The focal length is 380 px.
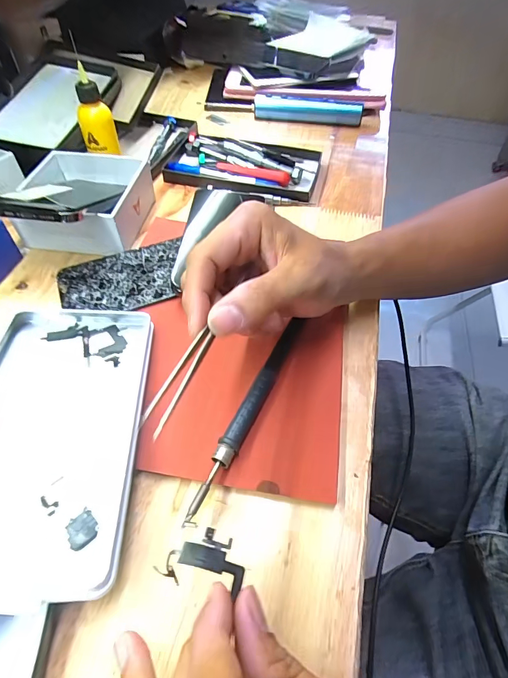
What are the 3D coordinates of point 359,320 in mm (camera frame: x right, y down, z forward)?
(89, -16, 316)

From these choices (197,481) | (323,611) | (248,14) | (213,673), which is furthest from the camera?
(248,14)

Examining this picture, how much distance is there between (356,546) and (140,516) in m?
0.126

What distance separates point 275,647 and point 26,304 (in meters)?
0.298

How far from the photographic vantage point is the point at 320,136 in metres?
0.540

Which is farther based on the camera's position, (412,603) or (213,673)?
(412,603)

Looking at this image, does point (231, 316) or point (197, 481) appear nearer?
point (231, 316)

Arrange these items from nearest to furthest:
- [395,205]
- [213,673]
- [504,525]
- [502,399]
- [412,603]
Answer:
1. [213,673]
2. [504,525]
3. [412,603]
4. [502,399]
5. [395,205]

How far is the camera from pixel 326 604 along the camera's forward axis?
0.650 feet

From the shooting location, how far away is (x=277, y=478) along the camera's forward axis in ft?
0.760

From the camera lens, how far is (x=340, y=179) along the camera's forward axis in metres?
0.450

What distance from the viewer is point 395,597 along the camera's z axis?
0.390m

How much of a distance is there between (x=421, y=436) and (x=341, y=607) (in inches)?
9.61

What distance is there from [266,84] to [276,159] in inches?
7.28

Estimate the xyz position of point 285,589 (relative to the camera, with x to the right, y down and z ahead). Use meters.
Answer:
(0.017, 0.134, 0.202)

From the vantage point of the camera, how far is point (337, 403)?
0.873ft

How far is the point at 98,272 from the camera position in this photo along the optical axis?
0.331 meters

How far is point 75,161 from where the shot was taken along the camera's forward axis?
1.264ft

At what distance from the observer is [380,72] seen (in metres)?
0.873

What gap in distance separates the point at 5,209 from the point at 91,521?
23.4 centimetres

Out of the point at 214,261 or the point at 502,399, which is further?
the point at 502,399

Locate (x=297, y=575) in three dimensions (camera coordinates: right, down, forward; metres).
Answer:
(0.024, 0.128, 0.206)

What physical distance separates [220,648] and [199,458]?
11.8cm
